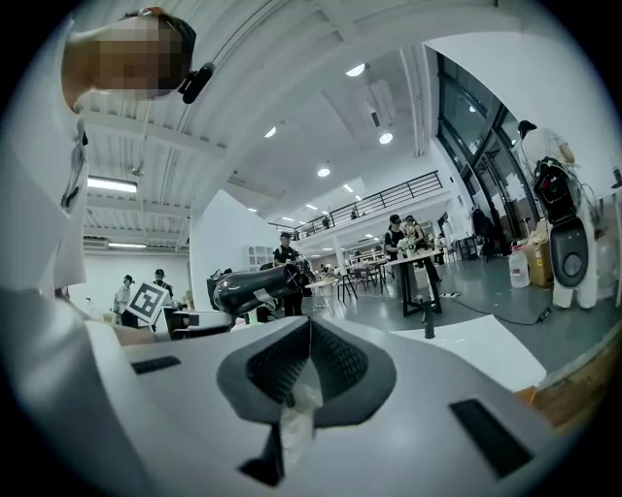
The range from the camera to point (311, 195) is 8.45 m.
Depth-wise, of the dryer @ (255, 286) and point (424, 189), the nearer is the dryer @ (255, 286).
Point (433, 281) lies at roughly 1.44 m from the camera.
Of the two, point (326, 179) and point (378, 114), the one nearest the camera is point (378, 114).
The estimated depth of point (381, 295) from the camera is 2.98 m.
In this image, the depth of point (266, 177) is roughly 6.79 m.
